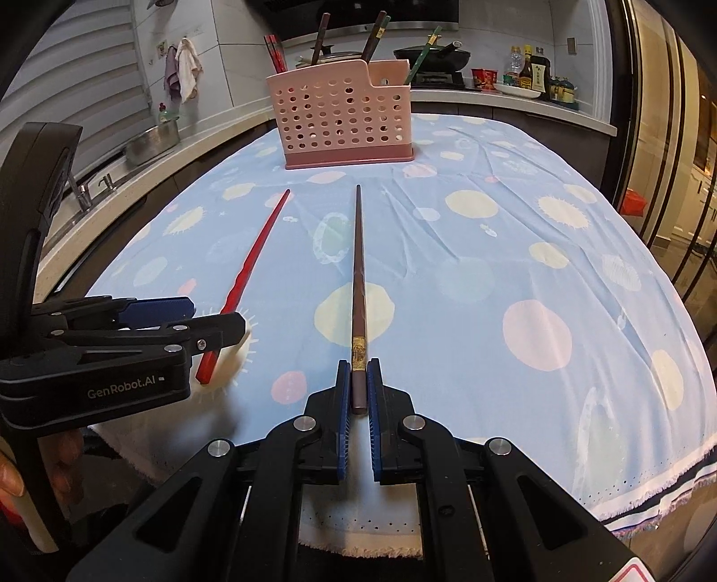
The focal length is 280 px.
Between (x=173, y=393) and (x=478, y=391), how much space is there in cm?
12.7

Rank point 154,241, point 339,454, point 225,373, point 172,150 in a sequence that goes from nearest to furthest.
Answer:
point 339,454
point 225,373
point 154,241
point 172,150

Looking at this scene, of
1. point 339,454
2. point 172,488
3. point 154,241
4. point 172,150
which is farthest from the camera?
point 172,150

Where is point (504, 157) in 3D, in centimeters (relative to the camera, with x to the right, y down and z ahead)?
(21.4, -21.3, 33.1)

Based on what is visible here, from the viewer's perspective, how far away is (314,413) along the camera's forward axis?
0.283 feet

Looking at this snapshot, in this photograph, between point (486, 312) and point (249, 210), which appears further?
point (249, 210)

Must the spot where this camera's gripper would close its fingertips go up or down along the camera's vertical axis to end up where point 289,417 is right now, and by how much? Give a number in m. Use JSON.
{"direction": "down", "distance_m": 0.018}

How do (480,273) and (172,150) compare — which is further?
(172,150)

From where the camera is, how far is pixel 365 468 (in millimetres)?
100

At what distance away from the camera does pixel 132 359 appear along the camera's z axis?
67 mm

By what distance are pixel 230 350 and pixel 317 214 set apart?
15.1 cm

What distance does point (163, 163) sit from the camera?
0.451 m

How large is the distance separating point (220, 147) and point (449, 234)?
751 millimetres

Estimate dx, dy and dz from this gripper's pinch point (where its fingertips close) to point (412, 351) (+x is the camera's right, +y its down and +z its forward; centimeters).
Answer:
(2.5, -1.1, 0.8)

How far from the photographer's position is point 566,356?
11.9cm

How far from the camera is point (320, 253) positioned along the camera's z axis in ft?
0.667

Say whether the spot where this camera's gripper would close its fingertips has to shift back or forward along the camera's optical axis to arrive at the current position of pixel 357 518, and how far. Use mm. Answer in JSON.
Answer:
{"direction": "back", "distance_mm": 44}

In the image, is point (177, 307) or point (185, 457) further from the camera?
point (177, 307)

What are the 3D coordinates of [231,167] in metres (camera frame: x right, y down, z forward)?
(-0.241, -0.250, 0.435)

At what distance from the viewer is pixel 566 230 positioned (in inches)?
7.73

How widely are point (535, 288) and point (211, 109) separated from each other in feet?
4.030

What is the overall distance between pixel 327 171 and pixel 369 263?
20.0 cm

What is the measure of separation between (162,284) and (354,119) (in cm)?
29.1

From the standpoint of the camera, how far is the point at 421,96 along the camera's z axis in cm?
69.7

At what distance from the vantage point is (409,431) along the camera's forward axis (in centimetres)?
7.4

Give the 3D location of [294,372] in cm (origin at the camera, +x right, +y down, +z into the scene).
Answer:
(-3.3, 3.6, 13.5)

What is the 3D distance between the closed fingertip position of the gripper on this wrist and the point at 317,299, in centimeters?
6.2
